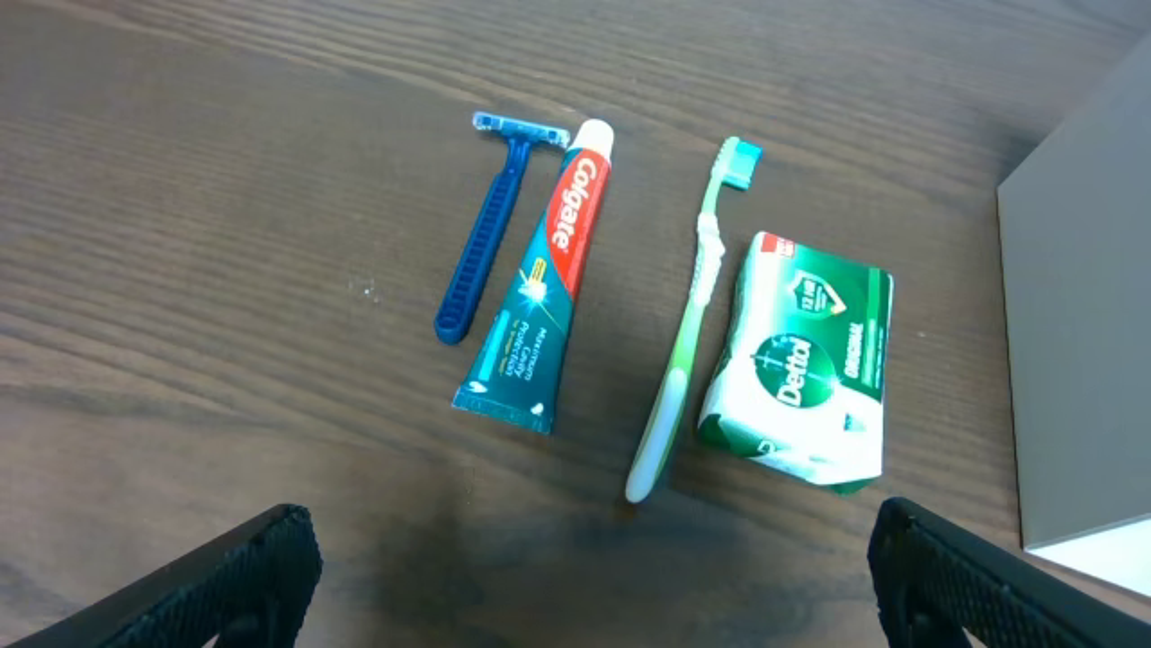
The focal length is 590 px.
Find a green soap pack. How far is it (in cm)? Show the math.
Pixel: (794, 404)
Opposite edges: (727, 340), (881, 384)
Size in the image = √((881 − 727)² + (384 − 340)²) = 160 px
True size ≈ 5.2 cm
Depth = focal length × true size / size in the image = 590 × 5.2 / 160 = 19.2 cm
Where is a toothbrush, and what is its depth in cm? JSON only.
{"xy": [738, 159], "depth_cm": 27.7}
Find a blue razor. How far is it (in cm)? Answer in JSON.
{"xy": [526, 134], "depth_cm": 27.1}
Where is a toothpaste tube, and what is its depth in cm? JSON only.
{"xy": [509, 389], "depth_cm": 20.3}
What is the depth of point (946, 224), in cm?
27.8
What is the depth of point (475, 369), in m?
0.207
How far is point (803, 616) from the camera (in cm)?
18.1
